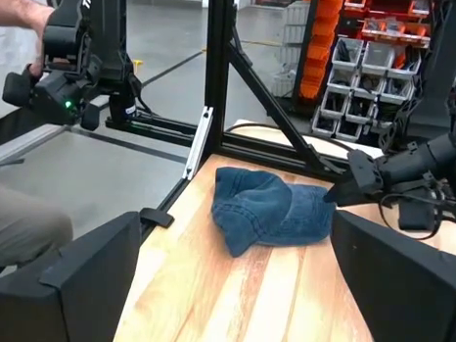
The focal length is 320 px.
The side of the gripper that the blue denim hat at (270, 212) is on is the right.
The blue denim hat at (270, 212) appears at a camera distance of 47.0 cm.
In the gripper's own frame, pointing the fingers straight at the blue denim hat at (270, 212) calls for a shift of 8.9 cm to the right and 16.8 cm down.
